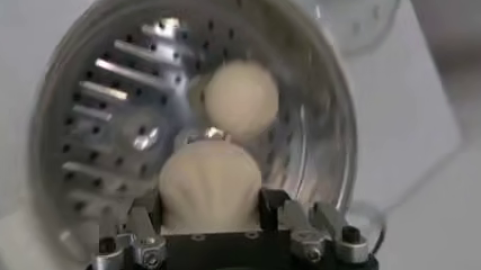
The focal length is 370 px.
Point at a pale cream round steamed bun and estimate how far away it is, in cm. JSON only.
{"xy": [240, 91], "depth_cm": 35.9}
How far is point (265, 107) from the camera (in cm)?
36.6
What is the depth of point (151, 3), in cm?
33.8
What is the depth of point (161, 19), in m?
0.355
